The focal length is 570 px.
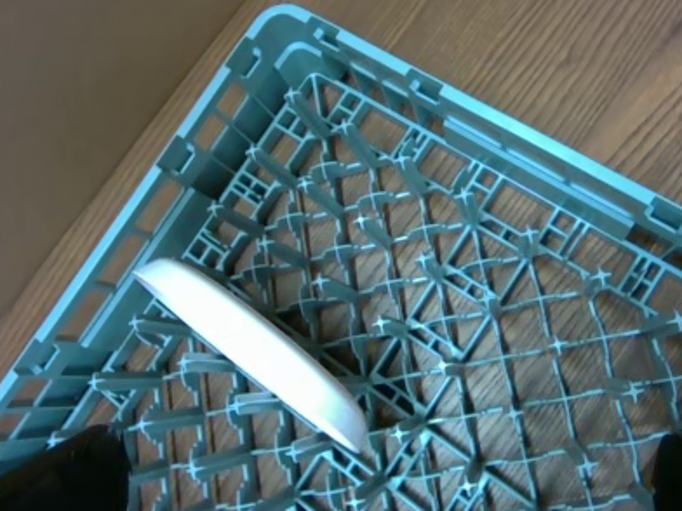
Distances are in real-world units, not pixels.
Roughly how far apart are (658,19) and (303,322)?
15.64 inches

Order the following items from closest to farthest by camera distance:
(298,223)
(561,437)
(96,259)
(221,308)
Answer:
1. (221,308)
2. (561,437)
3. (96,259)
4. (298,223)

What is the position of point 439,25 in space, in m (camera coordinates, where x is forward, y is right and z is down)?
(0.514, 0.091, -0.213)

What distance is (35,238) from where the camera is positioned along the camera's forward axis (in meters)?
0.561

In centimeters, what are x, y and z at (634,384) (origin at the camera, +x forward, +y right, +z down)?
(39.3, 21.3, 9.5)

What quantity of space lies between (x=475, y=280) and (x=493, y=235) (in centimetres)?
3.9

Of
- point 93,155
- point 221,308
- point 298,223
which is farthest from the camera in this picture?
point 93,155

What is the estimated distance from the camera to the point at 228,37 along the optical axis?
1.886ft

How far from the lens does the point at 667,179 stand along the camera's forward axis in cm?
42.8

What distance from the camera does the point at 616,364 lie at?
0.405m

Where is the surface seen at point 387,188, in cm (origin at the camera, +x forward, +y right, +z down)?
(48.9, 4.1, -5.8)

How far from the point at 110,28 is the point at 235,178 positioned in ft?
0.522

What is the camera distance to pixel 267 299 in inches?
19.74

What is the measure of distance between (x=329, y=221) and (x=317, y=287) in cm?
5.9

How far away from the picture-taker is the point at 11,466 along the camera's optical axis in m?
0.497

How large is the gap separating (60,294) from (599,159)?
1.681 ft

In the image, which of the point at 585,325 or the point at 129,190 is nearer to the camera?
the point at 585,325

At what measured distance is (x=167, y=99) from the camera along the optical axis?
57.9 centimetres

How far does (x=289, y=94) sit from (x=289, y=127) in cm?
3.2

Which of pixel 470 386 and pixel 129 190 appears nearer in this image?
pixel 470 386

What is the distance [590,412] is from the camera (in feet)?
1.329

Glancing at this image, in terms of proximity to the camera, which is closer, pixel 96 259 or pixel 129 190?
pixel 96 259

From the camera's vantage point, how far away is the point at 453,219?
0.466 meters
